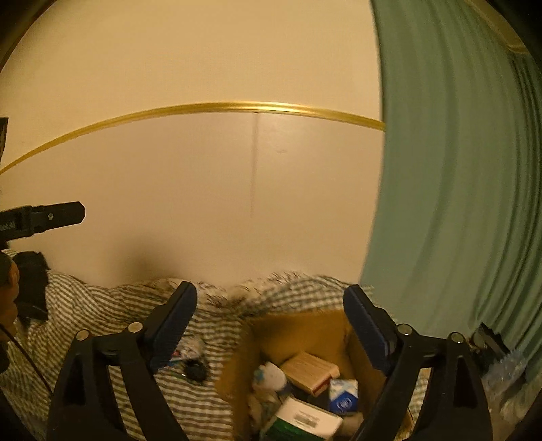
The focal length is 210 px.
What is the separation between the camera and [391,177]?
0.429 metres

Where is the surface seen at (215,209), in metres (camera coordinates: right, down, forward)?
(-0.118, -0.039, 0.447)

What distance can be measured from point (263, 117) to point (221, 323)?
0.464m

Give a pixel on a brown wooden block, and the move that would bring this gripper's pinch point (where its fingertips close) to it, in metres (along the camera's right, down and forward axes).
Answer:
(310, 371), offset (0.070, 0.213, 0.167)

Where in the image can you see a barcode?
(305, 422)

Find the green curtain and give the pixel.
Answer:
[457,204]

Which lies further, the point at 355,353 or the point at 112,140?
the point at 112,140

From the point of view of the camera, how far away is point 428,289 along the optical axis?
54.7 cm

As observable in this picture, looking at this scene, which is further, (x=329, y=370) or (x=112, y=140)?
(x=112, y=140)

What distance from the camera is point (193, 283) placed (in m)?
0.479

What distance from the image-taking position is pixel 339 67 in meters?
0.358

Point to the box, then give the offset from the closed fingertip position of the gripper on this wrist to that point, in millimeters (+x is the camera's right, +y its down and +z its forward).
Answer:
(295,331), offset (44, 147, 208)

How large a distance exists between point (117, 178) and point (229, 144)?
0.292 m

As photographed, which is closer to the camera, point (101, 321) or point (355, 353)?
point (355, 353)

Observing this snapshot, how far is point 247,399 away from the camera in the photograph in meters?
0.236

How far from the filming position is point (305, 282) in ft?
1.516

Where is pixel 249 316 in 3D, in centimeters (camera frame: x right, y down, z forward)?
(-4.6, 20.1, 44.5)

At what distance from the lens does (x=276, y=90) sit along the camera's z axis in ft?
1.225

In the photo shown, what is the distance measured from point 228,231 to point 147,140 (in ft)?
0.933

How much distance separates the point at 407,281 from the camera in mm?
537

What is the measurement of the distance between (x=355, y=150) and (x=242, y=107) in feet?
0.858
